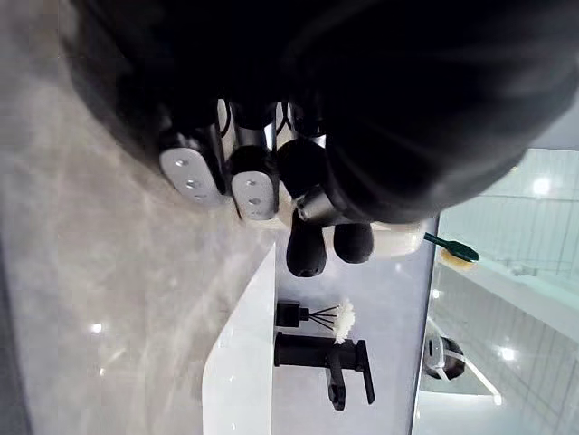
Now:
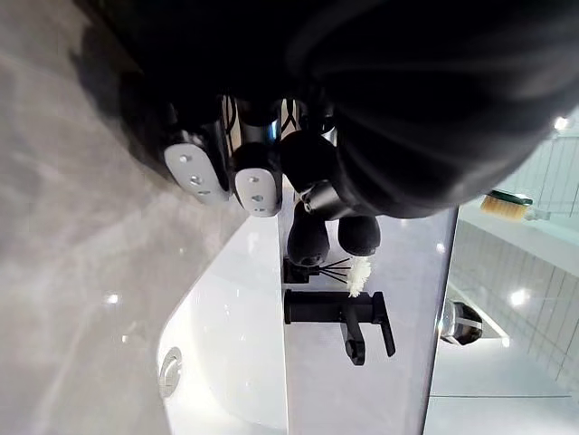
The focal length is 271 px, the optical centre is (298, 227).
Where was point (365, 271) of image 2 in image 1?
[350, 319]
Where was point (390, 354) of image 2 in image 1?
[370, 402]
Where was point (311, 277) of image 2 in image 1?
[301, 322]
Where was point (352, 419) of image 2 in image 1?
out of view
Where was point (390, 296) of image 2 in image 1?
[372, 345]
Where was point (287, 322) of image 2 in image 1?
[276, 364]
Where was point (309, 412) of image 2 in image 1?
out of view
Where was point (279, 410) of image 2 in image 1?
out of view
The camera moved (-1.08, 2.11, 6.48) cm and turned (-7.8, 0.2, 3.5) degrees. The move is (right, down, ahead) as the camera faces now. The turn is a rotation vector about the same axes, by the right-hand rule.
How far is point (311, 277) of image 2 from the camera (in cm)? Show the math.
Match in image 1: (301, 322)
Lens distortion: small
Without the rotation = (301, 322) rotated by (7.8, -0.2, -3.5) degrees = (304, 282)
Disparity in x = 304 - 311 = -7 px, too small to triangulate
Depth by eye ≈ 45.4 cm
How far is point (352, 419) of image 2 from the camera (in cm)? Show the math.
Match in image 1: out of view, so can't triangulate
Depth by eye ≈ 55.3 cm
